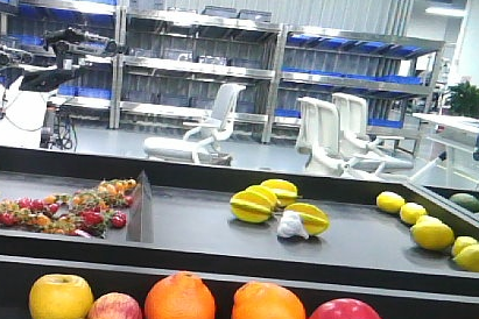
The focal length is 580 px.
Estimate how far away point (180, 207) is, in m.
1.35
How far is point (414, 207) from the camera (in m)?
1.36
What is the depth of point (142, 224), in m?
1.15
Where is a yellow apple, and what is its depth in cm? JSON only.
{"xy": [61, 298], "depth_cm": 69.8}
